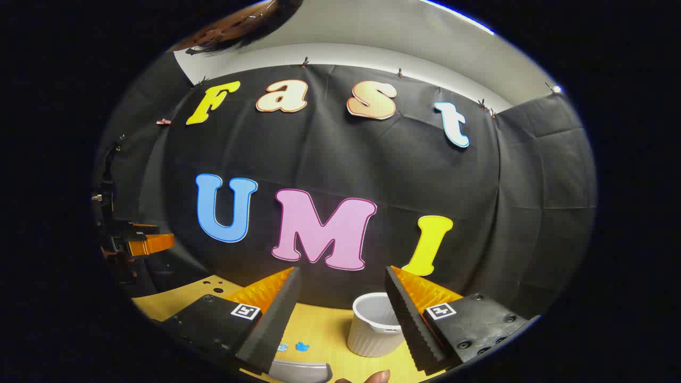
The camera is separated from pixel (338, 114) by 62.7 centimeters.
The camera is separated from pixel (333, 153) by 61.6 centimeters.
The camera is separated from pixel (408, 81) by 63.0 centimeters.
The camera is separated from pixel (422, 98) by 62.5 centimeters.
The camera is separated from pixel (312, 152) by 62.0 centimeters.
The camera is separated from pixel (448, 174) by 61.0 centimeters.
